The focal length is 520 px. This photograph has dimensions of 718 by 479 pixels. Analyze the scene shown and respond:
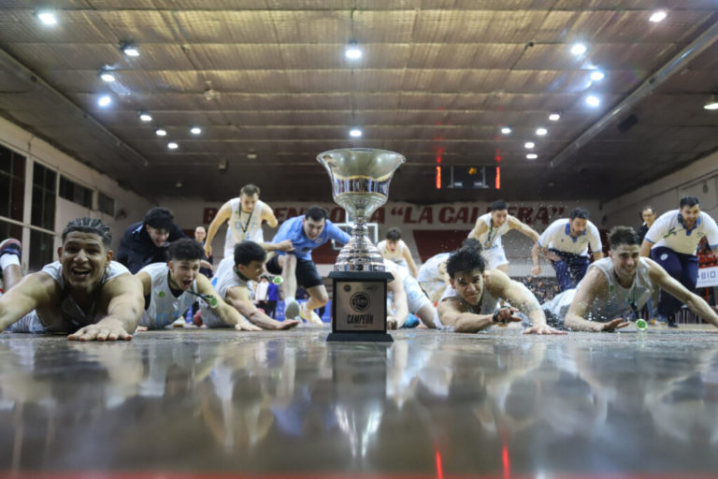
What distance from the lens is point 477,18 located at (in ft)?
18.5

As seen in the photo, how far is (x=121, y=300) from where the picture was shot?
2.31m

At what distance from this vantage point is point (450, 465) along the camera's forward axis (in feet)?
1.45

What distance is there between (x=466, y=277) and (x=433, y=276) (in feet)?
8.59

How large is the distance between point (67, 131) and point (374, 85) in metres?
6.11

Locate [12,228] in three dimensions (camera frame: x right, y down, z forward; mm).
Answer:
(-6236, -194, 9289)

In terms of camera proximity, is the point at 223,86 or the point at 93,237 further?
the point at 223,86

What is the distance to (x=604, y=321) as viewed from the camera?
143 inches

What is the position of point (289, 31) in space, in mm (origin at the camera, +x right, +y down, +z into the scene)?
(-798, -2383, 5910)

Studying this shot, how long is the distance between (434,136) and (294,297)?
5.56 m

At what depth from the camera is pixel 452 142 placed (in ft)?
32.8

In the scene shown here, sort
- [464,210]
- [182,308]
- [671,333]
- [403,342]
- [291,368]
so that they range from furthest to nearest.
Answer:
[464,210] → [182,308] → [671,333] → [403,342] → [291,368]

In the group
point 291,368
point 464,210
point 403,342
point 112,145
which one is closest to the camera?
point 291,368

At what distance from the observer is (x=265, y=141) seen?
1004 cm

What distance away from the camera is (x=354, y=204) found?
87.0 inches

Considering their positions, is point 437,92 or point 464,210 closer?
point 437,92

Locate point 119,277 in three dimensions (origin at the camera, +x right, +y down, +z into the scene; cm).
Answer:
(-114, 18, 246)

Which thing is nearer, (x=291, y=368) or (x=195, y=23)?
(x=291, y=368)

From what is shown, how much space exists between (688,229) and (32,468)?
18.3 feet

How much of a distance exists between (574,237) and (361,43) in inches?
131

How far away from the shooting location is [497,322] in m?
2.46

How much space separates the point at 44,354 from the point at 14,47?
6646 mm

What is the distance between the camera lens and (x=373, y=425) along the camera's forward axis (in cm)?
59
